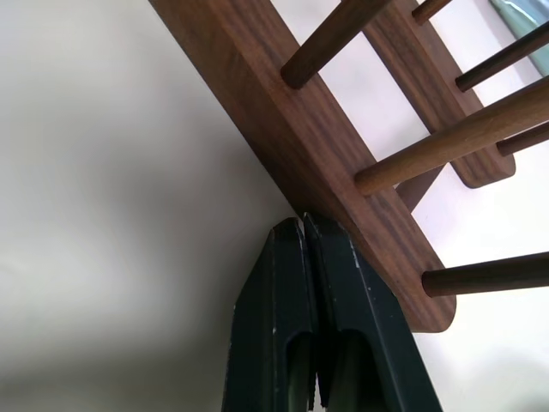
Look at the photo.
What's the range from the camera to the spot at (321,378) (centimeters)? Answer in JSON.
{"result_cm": 6.7}
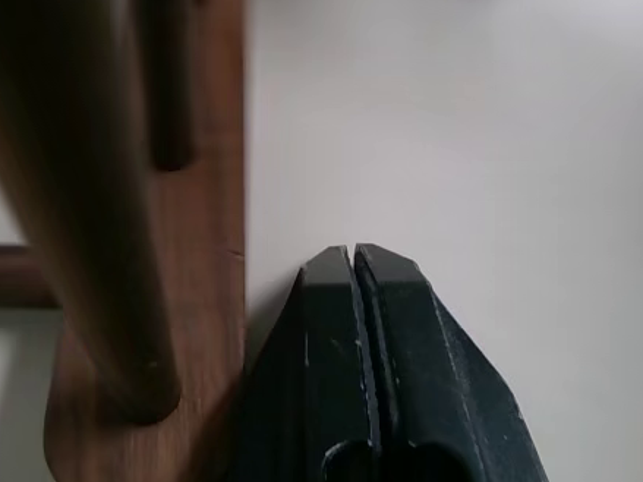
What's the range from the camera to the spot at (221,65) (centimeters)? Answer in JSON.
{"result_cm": 11.1}
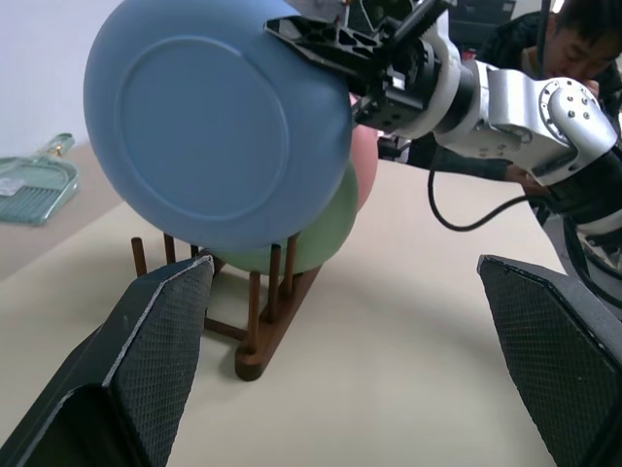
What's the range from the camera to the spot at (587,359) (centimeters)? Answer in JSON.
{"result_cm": 6.2}
